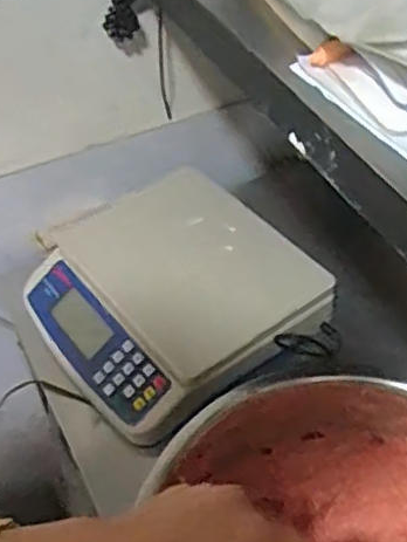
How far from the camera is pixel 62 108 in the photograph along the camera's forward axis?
68.8 centimetres

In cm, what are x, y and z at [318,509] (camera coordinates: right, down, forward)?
(8.6, 17.9, 53.9)

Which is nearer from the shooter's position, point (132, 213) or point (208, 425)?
point (208, 425)

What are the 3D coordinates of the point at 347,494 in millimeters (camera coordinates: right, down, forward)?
(108, 168, 542)

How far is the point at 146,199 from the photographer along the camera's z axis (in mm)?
735

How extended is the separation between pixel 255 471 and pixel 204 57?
0.393m

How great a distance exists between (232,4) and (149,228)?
21.9 centimetres

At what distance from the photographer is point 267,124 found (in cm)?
77.2

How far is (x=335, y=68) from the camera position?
455 millimetres

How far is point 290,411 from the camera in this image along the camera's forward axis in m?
0.528

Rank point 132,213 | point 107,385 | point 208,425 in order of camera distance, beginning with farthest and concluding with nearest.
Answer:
1. point 132,213
2. point 107,385
3. point 208,425

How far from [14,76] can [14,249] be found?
0.631 ft

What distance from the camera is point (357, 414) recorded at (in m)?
0.537

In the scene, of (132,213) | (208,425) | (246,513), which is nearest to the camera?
(246,513)

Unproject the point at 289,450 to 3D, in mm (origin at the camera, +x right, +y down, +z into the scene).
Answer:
(65, 136, 548)

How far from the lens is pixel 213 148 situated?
0.776 metres

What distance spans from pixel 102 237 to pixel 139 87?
0.149m

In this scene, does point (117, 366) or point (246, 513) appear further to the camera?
point (117, 366)

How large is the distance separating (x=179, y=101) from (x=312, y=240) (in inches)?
7.94

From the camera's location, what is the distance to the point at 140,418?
60.4cm

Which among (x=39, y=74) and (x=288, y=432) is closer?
(x=288, y=432)

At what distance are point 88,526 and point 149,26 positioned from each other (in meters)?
0.453

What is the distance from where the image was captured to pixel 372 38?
0.412 m
